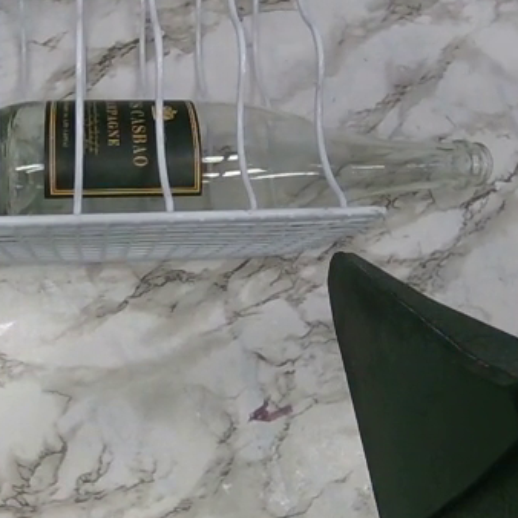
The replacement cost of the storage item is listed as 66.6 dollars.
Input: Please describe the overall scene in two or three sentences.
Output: A clear glass bottle with a dark label lies on its side in a white wire rack. The rack rests on a white surface with grey marble-like veining. A dark, tapered object, which may be part of a gripper, extends into view from the lower right.
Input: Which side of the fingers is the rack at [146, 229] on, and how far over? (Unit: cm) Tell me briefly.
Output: 0.8cm left.
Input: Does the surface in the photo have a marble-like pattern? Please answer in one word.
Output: Yes
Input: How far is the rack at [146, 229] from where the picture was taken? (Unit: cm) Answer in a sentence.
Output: Its depth is about 25.8cm.
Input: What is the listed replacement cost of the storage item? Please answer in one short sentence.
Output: The listed replacement cost is 66.6 dollars.
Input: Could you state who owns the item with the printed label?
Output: The photo does not show who owns it, so I cannot tell.
